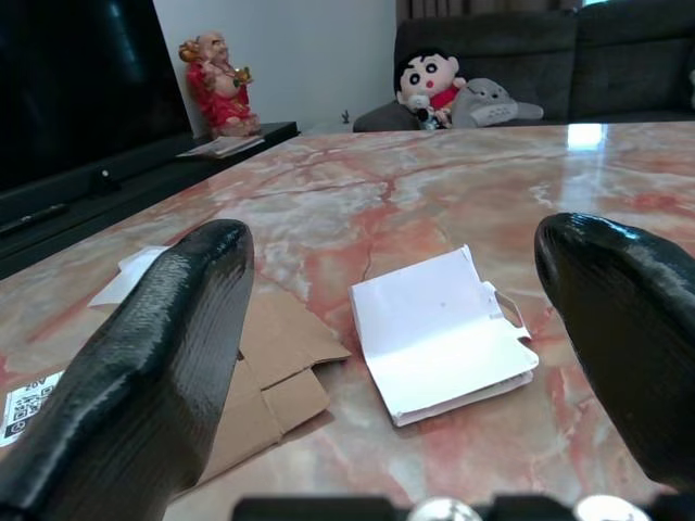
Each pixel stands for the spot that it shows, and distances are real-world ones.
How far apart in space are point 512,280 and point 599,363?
0.262 metres

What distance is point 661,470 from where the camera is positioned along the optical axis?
0.069 m

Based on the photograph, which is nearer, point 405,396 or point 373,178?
point 405,396

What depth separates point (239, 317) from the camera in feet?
0.295

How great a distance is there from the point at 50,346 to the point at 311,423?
0.788 feet

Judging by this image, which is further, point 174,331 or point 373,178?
point 373,178

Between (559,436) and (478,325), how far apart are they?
8.0 centimetres

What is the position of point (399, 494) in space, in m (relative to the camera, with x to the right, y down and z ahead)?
(0.025, 0.108, 0.196)

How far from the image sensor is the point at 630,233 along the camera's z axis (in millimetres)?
77

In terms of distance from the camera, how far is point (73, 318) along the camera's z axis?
380mm

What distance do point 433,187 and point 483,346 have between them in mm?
315

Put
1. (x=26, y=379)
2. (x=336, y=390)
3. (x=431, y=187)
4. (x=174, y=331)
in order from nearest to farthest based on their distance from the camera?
1. (x=174, y=331)
2. (x=336, y=390)
3. (x=26, y=379)
4. (x=431, y=187)

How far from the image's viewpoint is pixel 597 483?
0.188 meters

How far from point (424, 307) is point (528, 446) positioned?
0.099 metres

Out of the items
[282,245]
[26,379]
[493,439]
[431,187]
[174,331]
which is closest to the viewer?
[174,331]

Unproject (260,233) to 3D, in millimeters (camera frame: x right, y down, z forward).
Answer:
(-93, -23, 486)

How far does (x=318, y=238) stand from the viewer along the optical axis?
45.2 cm

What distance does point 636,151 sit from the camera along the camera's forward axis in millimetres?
553

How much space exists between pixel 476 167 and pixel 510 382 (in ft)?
1.323

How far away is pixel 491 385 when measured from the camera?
0.772 ft

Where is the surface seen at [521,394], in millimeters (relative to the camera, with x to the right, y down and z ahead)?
(96, 76, 236)

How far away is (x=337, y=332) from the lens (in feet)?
1.007

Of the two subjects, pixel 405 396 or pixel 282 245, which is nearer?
pixel 405 396
